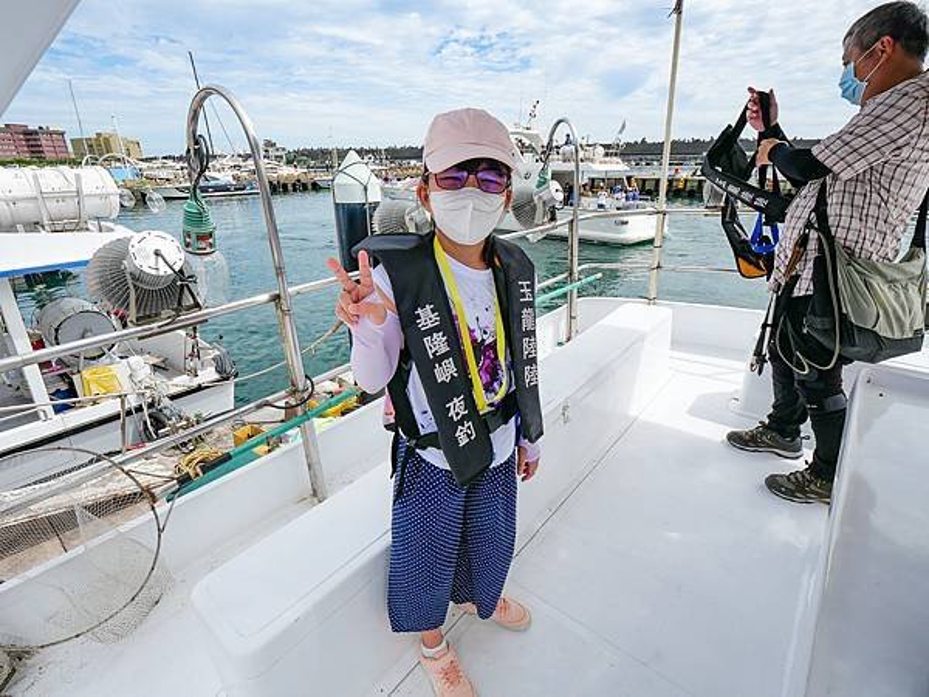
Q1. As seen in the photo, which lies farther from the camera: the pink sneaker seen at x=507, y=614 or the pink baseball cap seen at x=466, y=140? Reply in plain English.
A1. Of the pair the pink sneaker seen at x=507, y=614 and the pink baseball cap seen at x=466, y=140, the one farther out is the pink sneaker.

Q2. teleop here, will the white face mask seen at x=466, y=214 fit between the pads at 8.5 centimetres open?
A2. No

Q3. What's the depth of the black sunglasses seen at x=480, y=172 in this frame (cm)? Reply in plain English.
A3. The black sunglasses seen at x=480, y=172 sits 104.4 centimetres from the camera.

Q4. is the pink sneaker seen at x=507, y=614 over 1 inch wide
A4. Yes

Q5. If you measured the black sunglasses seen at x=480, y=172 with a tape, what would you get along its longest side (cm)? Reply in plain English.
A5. Taking its longest dimension, the black sunglasses seen at x=480, y=172 measures about 16.1 centimetres.

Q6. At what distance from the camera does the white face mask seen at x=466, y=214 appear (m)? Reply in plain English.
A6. From the viewpoint of this photo, the white face mask seen at x=466, y=214 is 1.046 metres away.

